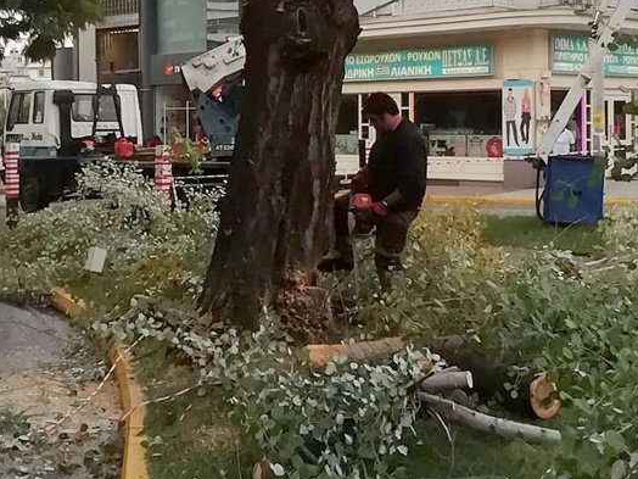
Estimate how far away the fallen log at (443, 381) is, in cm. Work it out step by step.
Endpoints: (419, 385), (473, 378)
True span: about 25.6 cm
Span in pixels = sqrt((473 - 419)^2 + (385 - 378)^2) = 54 px
Focal length: about 1090 px
Depth = focal length * true span / span in pixels = 1090 * 25.6 / 54 = 516.7 cm
